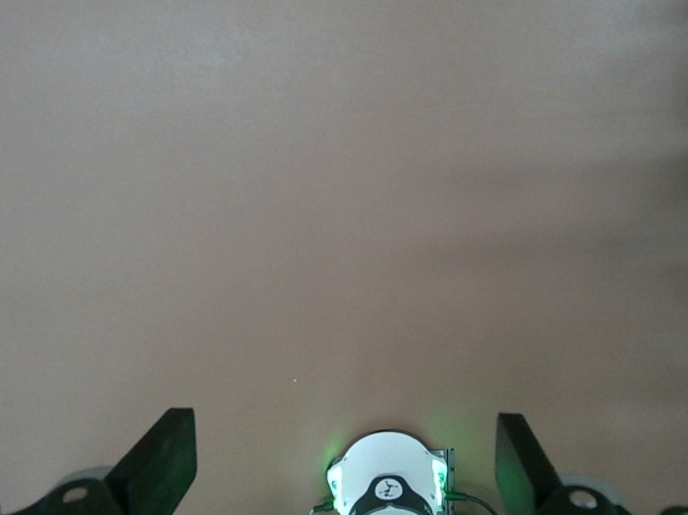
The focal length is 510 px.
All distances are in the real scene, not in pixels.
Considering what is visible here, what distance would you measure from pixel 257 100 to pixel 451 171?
0.266 metres

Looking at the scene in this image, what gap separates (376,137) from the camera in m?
0.659

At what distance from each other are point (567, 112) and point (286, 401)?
56.8 centimetres

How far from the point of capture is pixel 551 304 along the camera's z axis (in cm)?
71.9

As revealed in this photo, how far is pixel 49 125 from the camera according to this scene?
668 mm

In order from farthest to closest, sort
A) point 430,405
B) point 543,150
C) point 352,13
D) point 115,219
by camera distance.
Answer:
point 430,405 → point 115,219 → point 543,150 → point 352,13

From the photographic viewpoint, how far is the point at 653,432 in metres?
0.777

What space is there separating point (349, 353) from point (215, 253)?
23.8cm

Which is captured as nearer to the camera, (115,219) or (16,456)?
(115,219)

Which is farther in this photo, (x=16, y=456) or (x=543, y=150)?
(x=16, y=456)

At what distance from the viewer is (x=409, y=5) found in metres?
0.612

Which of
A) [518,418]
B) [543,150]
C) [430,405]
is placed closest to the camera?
[518,418]

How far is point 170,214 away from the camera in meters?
0.697

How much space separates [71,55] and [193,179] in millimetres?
204

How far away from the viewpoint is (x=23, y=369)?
772mm

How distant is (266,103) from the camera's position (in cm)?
65.1

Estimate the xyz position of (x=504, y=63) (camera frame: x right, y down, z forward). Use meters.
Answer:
(0.202, -0.245, 0.627)

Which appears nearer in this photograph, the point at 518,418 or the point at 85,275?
the point at 518,418

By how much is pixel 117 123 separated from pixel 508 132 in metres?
0.501

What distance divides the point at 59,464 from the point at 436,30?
0.839 metres

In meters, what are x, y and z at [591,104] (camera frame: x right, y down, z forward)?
(0.321, -0.199, 0.638)

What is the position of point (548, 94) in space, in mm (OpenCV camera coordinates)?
(264, -211, 636)

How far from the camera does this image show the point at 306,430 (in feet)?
2.592
